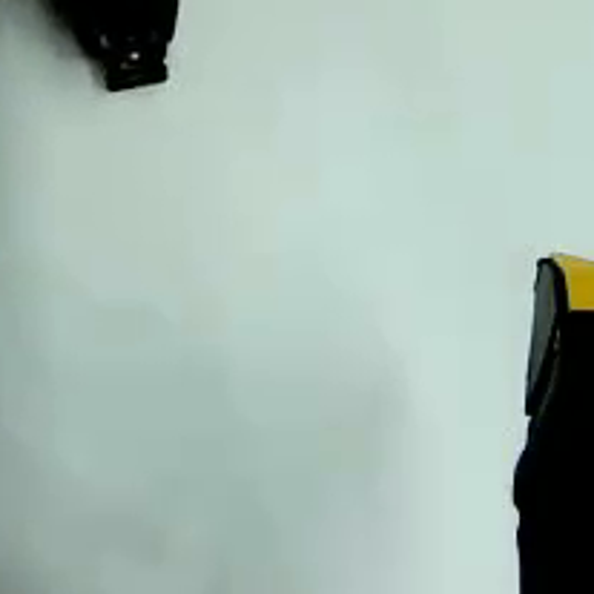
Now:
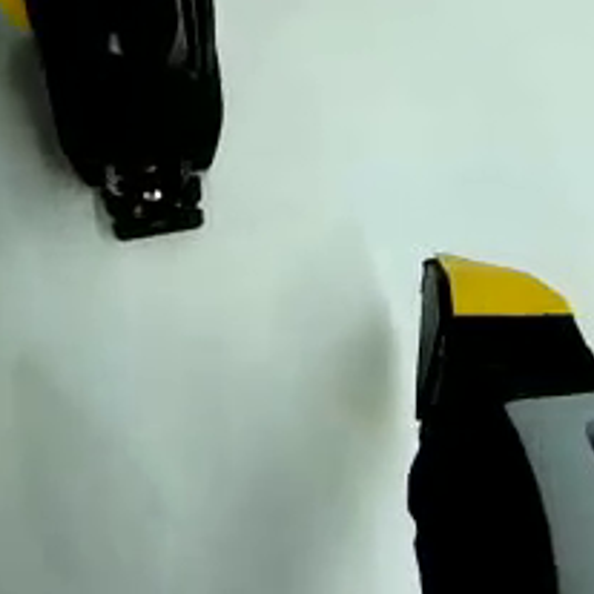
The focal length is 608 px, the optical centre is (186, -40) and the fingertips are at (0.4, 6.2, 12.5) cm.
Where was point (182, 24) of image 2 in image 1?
out of view
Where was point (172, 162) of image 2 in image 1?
[145, 32]
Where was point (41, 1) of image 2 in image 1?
out of view
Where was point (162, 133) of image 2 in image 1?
[137, 8]
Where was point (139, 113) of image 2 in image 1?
out of view
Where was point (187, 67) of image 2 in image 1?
out of view
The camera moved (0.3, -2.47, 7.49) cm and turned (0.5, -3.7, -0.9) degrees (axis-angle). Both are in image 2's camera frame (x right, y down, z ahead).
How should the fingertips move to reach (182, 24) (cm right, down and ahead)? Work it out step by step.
Same point in image 1: out of view, so can't triangulate
Estimated depth ≈ 13.8 cm
Right of the camera = (x - centre x) · depth / focal length = (182 - 186) · 13.8 / 608 = -0.1 cm
Down from the camera = (y - centre y) · depth / focal length = (24 - (-40)) · 13.8 / 608 = 1.5 cm
Offset = (right, down, depth) - fingertips = (-0.1, 1.5, 13.8) - (0.4, 6.2, 12.5) = (-0.5, -4.7, 1.3) cm
Between the fingers? no
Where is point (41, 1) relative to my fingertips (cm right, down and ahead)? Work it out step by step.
Same point in image 1: out of view, so can't triangulate
Estimated depth ≈ 14.6 cm
Right of the camera = (x - centre x) · depth / focal length = (41 - 186) · 14.6 / 608 = -3.5 cm
Down from the camera = (y - centre y) · depth / focal length = (1 - (-40)) · 14.6 / 608 = 1.0 cm
Offset = (right, down, depth) - fingertips = (-3.5, 1.0, 14.6) - (0.4, 6.2, 12.5) = (-3.9, -5.2, 2.1) cm
Between the fingers? no
